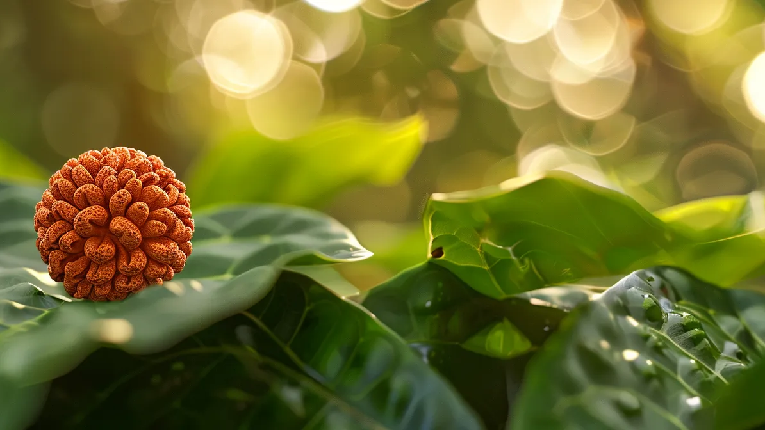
| depth of the surface at (562, 215) | 11.0 cm |
| the green leaf at (304, 163) camera distance | 17.0 cm |
| real distance the surface at (562, 215) to the brown rudraksha bead at (113, 224) | 6.5 cm |
| spatial distance the green leaf at (304, 163) to the surface at (129, 367) | 7.8 cm |
| camera depth of the brown rudraksha bead | 11.5 cm |
| the surface at (607, 204) / the surface at (109, 183) distance | 7.2 cm |
| lens-to-surface at (129, 367) distance | 10.1 cm |
